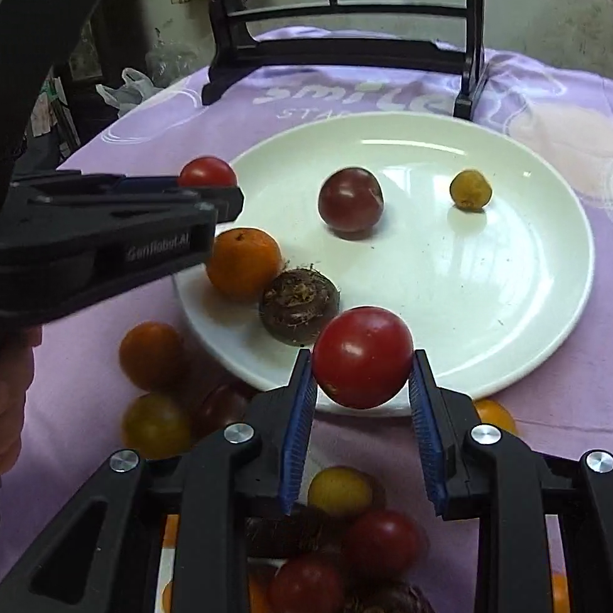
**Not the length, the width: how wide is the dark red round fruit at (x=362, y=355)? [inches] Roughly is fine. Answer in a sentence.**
I'd estimate 1 inch.

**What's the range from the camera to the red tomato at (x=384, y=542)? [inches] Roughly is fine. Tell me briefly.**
5 inches from the camera.

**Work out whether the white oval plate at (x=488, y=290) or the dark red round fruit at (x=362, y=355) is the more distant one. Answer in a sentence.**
I'd go with the white oval plate.

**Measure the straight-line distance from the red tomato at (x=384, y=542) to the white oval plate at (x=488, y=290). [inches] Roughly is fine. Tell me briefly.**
Just about 6 inches.

